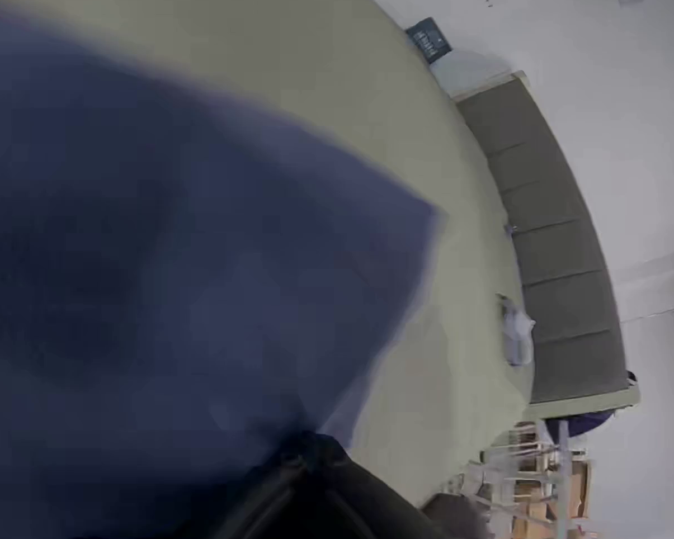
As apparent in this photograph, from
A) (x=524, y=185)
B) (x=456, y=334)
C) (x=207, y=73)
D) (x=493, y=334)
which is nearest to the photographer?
(x=207, y=73)

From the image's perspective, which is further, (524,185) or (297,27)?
(524,185)

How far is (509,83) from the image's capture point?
994mm

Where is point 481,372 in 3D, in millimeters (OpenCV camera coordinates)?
(199, 134, 389)

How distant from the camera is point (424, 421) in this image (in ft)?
0.766

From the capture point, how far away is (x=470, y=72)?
3.469 feet

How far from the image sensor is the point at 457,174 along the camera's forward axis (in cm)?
55.4

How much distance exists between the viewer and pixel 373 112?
11.46 inches

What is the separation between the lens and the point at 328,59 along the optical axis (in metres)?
0.245

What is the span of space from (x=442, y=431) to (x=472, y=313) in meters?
0.183

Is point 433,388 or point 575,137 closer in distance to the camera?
point 433,388

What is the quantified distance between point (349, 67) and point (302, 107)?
0.142 m

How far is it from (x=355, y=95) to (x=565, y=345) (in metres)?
0.797

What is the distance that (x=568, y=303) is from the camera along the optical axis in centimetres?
71.0

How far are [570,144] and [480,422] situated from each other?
1.669m

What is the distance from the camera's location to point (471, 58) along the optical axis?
99.5 cm

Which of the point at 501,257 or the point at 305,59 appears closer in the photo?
the point at 305,59

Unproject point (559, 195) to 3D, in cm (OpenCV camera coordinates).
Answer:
(66.5, -23.9, 79.7)

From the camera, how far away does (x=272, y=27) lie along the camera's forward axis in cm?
18.8

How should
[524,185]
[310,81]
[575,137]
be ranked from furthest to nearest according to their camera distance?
[575,137] → [524,185] → [310,81]

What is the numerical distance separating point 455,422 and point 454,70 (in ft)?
4.149

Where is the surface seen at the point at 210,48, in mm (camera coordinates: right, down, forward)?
(-63, -118, 133)
